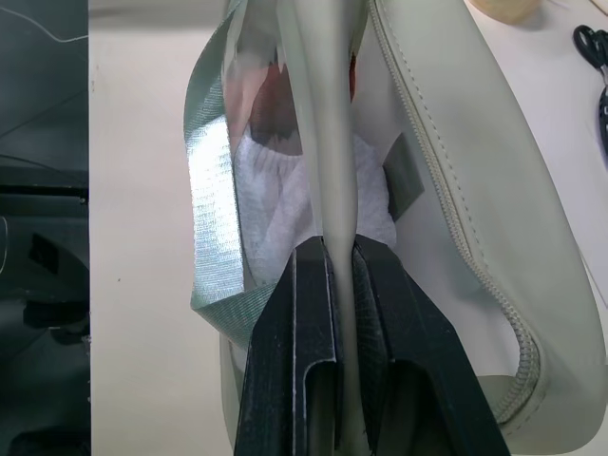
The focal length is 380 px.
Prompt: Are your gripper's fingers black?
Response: Yes, your gripper's fingers are black.

Prompt: Tell me if the point at 514,230 is beyond 200 mm from the camera. (yes/no)
Response: no

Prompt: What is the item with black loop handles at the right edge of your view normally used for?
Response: It looks like a pair of scissors, which is normally used for cutting things.

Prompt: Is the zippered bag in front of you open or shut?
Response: Open

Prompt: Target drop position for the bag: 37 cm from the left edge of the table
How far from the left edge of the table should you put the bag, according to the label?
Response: The bag should go 37 cm from the left edge of the table.

